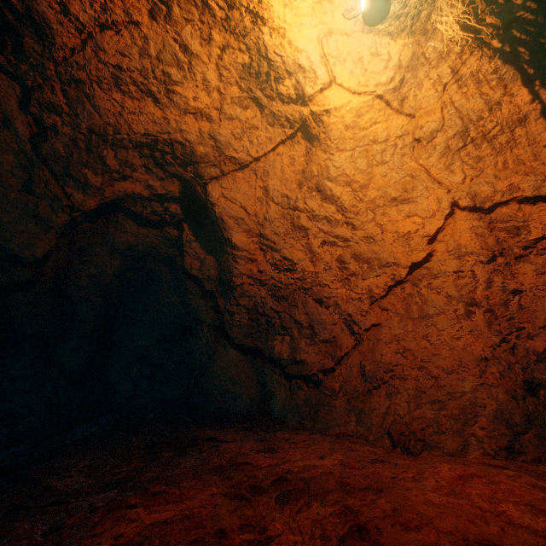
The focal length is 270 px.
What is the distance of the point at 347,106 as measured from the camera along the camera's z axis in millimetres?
3590

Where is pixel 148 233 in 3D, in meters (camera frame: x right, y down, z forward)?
(-2.29, -0.73, 5.00)

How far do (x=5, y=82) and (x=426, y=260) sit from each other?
5482mm

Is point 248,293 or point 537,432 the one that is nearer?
point 537,432

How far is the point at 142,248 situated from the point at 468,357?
5.20m

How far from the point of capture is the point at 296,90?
3.72 metres

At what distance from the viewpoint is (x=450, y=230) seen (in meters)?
3.31

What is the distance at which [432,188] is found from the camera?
3568mm

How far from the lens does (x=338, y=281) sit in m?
4.20

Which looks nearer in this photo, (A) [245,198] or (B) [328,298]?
(B) [328,298]

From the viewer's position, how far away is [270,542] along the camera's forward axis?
142cm

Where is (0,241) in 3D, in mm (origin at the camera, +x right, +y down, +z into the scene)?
(-3658, -429, 3664)

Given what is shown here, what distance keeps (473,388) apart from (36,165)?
570cm

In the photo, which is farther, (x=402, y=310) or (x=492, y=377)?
(x=402, y=310)

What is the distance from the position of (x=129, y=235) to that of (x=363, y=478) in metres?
4.83

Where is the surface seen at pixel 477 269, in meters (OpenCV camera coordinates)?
(2.31, -0.04, 3.09)

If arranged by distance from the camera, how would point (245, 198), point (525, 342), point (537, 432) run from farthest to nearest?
point (245, 198), point (525, 342), point (537, 432)

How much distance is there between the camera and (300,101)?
3.80 metres

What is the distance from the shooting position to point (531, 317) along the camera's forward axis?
2852 millimetres

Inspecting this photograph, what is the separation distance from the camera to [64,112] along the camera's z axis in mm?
3535

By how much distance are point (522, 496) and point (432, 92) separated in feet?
14.1

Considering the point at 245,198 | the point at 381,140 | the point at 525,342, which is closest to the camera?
the point at 525,342

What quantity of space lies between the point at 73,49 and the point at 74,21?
0.27m
